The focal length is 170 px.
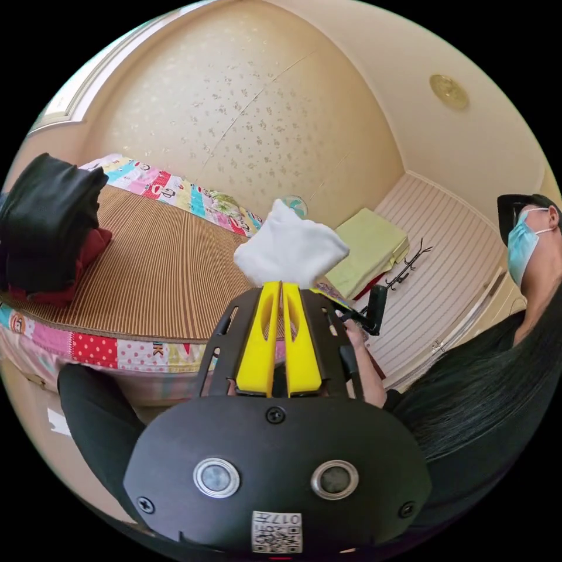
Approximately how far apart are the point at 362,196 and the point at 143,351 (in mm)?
3592

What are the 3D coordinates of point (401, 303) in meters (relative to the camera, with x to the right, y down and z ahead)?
(2.108, 0.303, 2.486)

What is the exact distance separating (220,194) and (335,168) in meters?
1.795

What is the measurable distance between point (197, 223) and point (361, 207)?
10.230 feet

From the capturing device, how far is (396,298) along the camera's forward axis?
2.559m

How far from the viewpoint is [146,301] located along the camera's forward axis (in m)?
0.397

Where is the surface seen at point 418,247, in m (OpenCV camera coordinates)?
(2.464, -0.705, 2.338)

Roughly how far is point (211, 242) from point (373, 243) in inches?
102.52

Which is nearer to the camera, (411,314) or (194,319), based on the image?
(194,319)

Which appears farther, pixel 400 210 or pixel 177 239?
pixel 400 210

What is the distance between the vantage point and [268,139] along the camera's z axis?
156.5 centimetres

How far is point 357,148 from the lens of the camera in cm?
197.7

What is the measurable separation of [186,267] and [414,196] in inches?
156.96

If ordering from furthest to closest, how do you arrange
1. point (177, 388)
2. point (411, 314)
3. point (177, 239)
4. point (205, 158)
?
point (411, 314) > point (205, 158) > point (177, 239) > point (177, 388)

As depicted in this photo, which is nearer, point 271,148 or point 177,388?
point 177,388

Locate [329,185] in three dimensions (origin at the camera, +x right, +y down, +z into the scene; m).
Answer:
(0.760, -1.626, 2.334)

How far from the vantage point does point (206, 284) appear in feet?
2.121

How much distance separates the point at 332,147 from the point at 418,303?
2.874 meters

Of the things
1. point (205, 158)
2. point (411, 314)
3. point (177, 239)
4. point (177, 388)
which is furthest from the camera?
point (411, 314)

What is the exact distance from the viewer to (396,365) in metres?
2.381

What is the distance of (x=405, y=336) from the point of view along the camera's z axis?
7.735ft

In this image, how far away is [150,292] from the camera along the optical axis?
43.0cm

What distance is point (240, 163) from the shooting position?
1.658 meters
